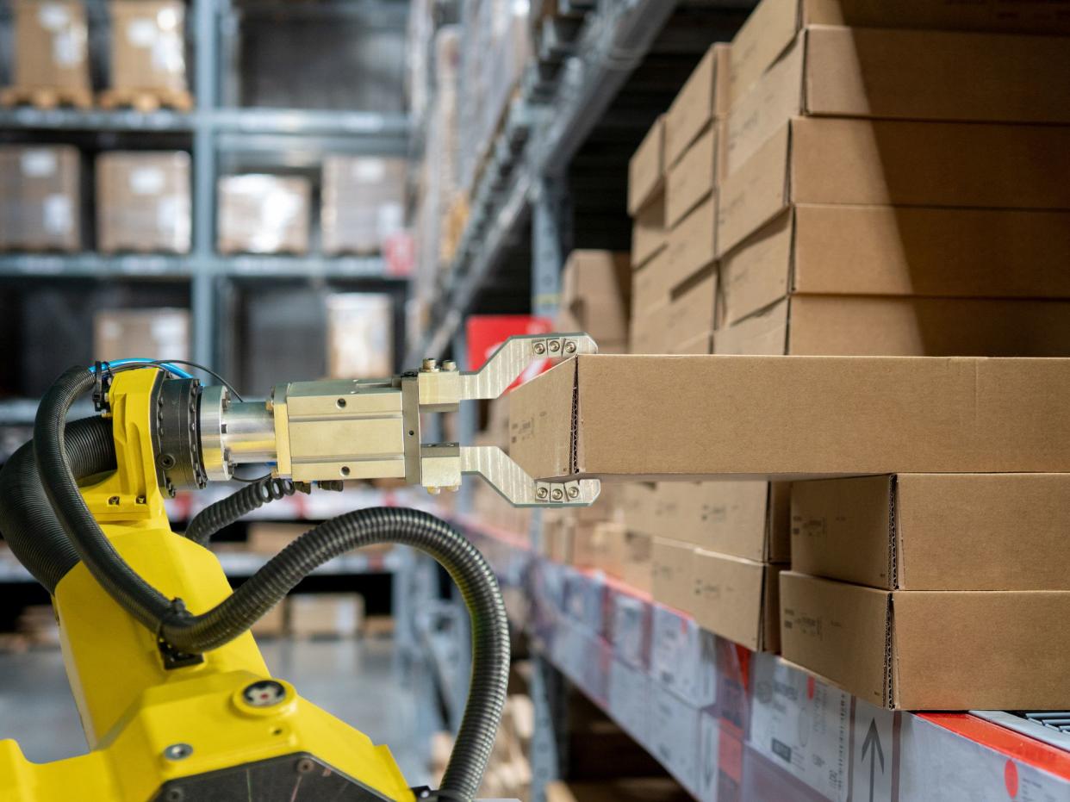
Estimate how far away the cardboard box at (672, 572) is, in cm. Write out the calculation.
Endpoints: (674, 541), (672, 609)
Physical size ≈ 9.2 cm
Size in the image = √((674 - 672)² + (609 - 541)²) = 68 px
Focal length ≈ 1110 px
Distance = focal length × physical size / size in the image = 1110 × 9.2 / 68 = 150.2 cm
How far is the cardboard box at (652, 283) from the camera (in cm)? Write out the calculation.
Endpoints: (666, 249), (633, 317)
Physical size ≈ 12.4 cm
Size in the image = √((666 - 633)² + (317 - 249)²) = 76 px
Distance = focal length × physical size / size in the image = 1110 × 12.4 / 76 = 181.1 cm
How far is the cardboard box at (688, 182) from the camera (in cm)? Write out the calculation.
Endpoints: (716, 124), (666, 228)
Physical size ≈ 15.9 cm
Size in the image = √((716 - 666)² + (228 - 124)²) = 115 px
Distance = focal length × physical size / size in the image = 1110 × 15.9 / 115 = 153.5 cm
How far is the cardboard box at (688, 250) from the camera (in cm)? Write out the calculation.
Endpoints: (713, 195), (671, 293)
Physical size ≈ 14.6 cm
Size in the image = √((713 - 671)² + (293 - 195)²) = 107 px
Distance = focal length × physical size / size in the image = 1110 × 14.6 / 107 = 151.5 cm
